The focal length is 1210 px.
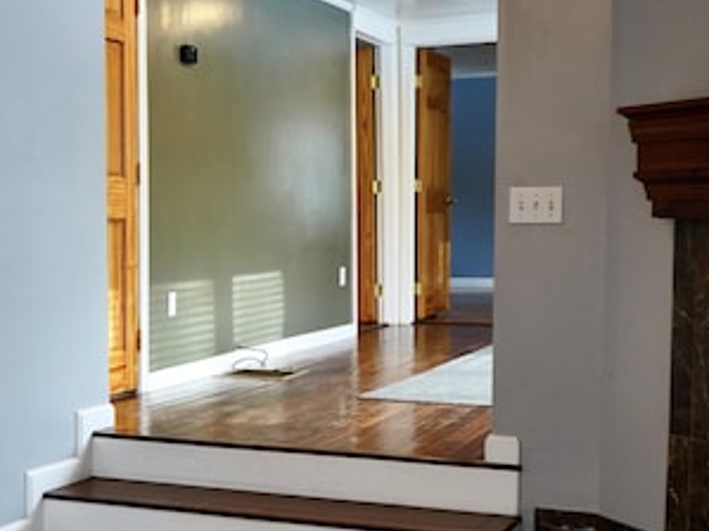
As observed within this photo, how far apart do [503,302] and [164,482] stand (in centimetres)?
142

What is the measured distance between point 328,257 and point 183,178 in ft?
6.40

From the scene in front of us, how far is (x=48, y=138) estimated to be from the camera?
424cm

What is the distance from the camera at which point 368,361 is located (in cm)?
685

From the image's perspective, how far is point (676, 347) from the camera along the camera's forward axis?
3.66m

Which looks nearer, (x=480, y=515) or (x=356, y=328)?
(x=480, y=515)

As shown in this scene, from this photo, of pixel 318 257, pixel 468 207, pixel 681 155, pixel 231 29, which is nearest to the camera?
pixel 681 155

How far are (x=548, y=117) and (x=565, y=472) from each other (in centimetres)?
113

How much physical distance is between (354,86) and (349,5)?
21.3 inches

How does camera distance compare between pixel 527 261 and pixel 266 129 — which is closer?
pixel 527 261

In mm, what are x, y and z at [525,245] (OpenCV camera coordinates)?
(539, -61, 3982)

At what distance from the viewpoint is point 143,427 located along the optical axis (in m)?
4.65

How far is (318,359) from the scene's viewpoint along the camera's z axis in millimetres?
6936

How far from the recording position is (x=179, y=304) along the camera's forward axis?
19.7ft

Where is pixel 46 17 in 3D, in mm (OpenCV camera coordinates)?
(-1085, -877, 4220)

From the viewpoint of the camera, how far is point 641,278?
3778 millimetres

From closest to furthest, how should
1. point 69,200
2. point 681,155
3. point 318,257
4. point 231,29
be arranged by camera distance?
point 681,155, point 69,200, point 231,29, point 318,257

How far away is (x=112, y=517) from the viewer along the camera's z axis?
4148 millimetres

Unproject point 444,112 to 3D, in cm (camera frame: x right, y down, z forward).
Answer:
(67, -115, 941)

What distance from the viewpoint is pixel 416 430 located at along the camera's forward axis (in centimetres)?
469

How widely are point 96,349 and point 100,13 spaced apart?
1.28m

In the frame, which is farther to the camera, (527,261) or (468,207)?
(468,207)

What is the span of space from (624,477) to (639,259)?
2.20 feet
